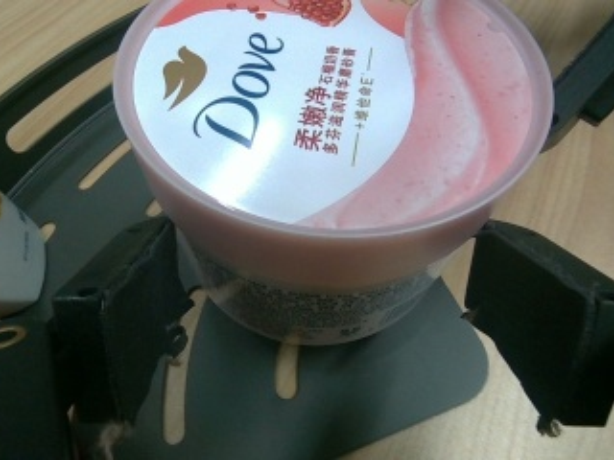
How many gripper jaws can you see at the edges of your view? Two jaws
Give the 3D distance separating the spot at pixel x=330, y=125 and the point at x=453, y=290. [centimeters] Around 11.0cm
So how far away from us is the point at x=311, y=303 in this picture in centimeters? Around 8.7cm
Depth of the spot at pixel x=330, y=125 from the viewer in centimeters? Around 7.4cm
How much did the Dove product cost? I can't tell its price from this photo.
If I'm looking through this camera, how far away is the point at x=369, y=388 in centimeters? Around 14.4cm
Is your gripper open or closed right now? It's open
